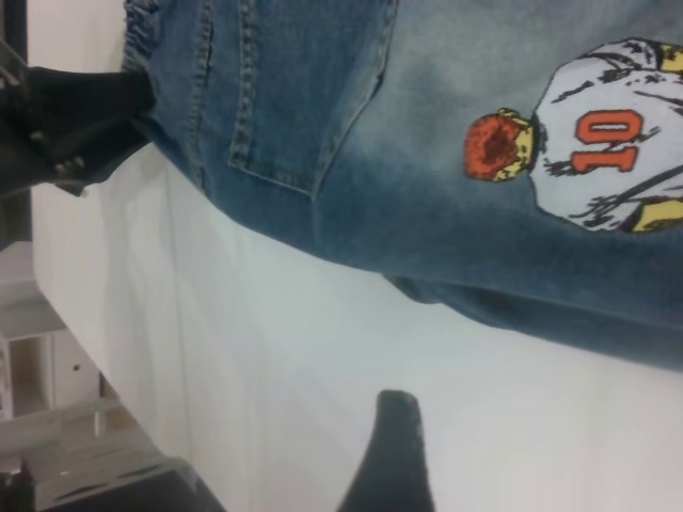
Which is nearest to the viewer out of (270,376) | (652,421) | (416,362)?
(652,421)

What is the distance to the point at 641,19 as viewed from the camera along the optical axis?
190 mm

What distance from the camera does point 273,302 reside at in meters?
0.39

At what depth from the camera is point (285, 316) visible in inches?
15.05

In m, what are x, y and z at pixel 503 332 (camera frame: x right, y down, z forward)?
(0.066, 0.028, 0.257)

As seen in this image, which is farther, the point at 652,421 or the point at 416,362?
the point at 416,362

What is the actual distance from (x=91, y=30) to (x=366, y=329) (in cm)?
41.9

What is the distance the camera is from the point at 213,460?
0.49 metres

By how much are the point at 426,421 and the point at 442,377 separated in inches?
1.02

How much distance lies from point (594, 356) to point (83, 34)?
21.40 inches

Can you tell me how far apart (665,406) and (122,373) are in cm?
52.2

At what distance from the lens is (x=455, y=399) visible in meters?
0.28

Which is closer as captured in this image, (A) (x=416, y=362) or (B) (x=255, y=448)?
(A) (x=416, y=362)

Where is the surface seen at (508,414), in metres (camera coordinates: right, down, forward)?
(0.069, 0.061, 0.260)

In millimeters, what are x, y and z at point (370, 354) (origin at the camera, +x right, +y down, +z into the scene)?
(17, 46, 323)

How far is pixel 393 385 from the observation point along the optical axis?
313 millimetres

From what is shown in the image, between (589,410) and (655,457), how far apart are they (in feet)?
0.08

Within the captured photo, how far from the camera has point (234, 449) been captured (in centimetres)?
45.7

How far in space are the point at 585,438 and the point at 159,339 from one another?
0.39 m

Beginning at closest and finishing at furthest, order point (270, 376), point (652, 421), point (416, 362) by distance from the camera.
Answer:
point (652, 421) → point (416, 362) → point (270, 376)

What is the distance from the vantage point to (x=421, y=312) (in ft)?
0.96

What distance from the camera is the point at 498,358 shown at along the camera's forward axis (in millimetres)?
260
